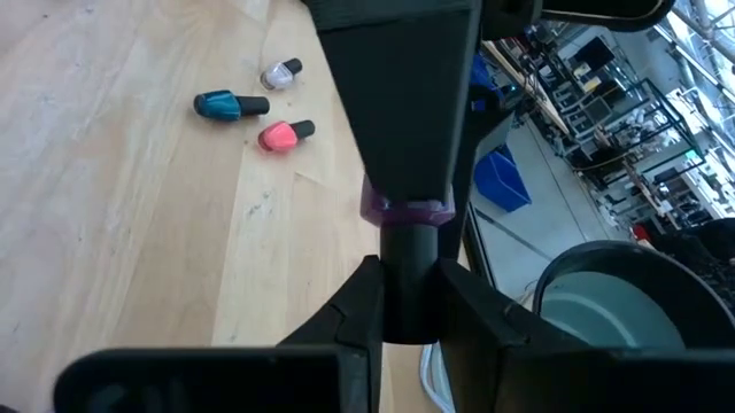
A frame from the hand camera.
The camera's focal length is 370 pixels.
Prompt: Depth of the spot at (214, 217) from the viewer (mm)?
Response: The camera is 244 mm from the spot at (214, 217).

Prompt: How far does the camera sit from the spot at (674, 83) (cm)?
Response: 422.9 cm, roughly.

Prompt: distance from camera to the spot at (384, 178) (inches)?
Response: That's 3.6 in.

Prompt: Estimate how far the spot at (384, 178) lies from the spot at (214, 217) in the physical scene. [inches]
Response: About 7.3 in.

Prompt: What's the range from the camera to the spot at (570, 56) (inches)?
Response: Looks like 178.2 in.

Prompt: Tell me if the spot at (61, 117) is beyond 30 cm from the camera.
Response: Nope.

